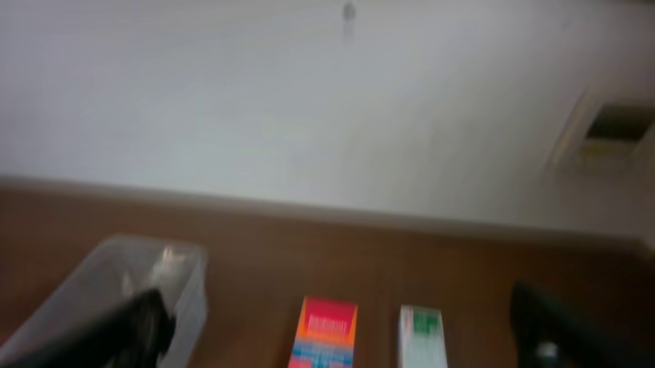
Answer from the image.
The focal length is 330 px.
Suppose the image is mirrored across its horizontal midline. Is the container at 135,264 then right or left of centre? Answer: left
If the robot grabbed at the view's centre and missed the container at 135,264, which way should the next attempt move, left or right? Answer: left
